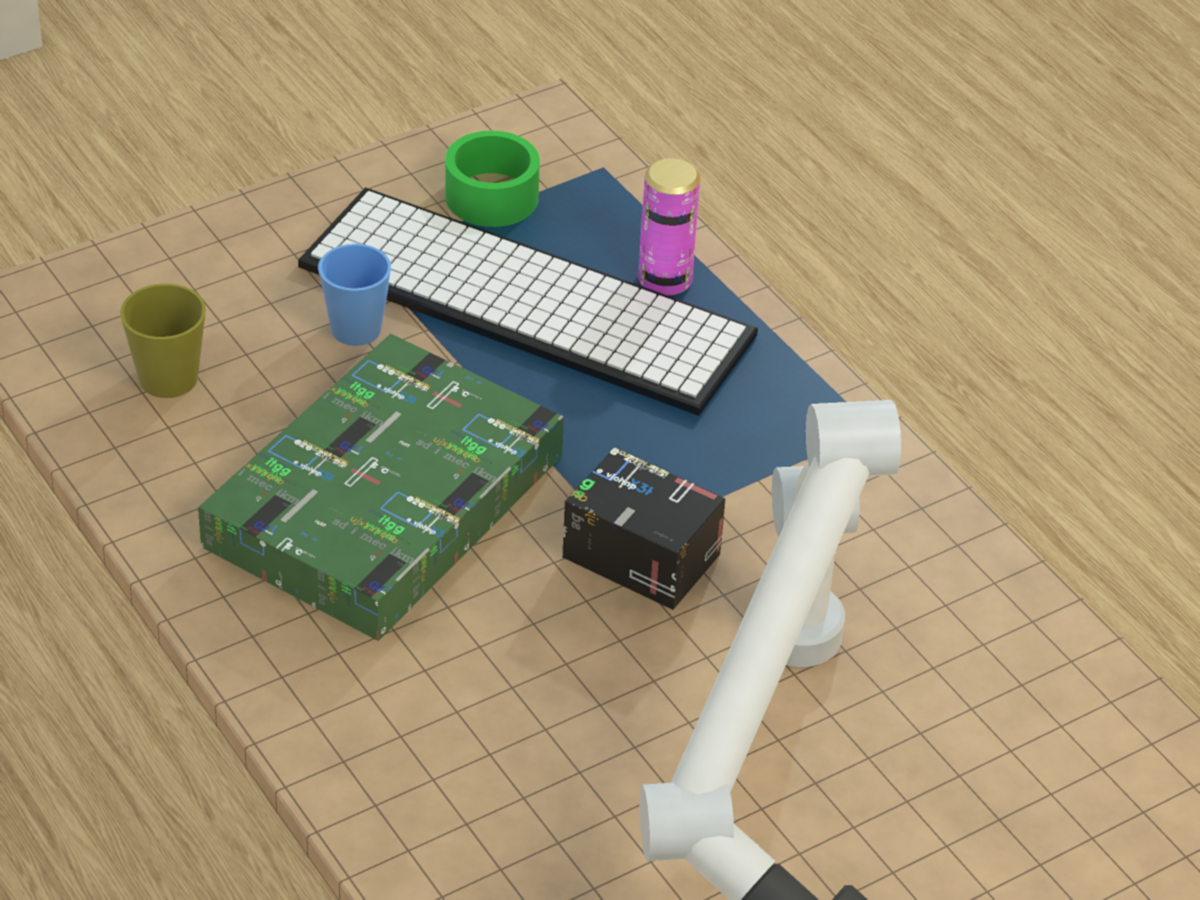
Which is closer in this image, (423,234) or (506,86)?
(423,234)

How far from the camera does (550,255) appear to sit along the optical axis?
9.631ft

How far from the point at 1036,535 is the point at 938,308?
18.07 inches

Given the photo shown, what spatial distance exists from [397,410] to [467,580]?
0.598ft

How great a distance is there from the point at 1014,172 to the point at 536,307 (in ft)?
5.799

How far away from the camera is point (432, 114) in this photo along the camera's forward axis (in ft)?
14.866

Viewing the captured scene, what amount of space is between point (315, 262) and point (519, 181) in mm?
219

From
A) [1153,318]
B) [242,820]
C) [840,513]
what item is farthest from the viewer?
[1153,318]

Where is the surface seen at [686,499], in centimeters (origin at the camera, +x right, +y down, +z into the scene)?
(7.5, 4.3, 261.4)

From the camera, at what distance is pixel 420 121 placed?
177.85 inches

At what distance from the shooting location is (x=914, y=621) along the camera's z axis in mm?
2618

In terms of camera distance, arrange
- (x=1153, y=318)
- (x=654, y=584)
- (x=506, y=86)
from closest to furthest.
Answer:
1. (x=654, y=584)
2. (x=1153, y=318)
3. (x=506, y=86)

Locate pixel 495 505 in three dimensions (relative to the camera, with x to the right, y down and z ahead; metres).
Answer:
(-0.093, 0.049, 2.666)

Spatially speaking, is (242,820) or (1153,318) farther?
(1153,318)

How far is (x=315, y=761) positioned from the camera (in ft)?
8.122

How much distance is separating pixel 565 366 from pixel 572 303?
2.99 inches

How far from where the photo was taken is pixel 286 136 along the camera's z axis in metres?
4.478

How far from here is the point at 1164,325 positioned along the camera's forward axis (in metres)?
4.245

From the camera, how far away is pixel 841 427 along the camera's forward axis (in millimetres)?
2286

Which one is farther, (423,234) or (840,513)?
(423,234)

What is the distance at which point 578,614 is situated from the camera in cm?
260.8

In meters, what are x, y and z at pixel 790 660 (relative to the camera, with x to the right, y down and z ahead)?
(0.163, 0.180, 2.564)

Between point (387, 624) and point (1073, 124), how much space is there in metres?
2.290
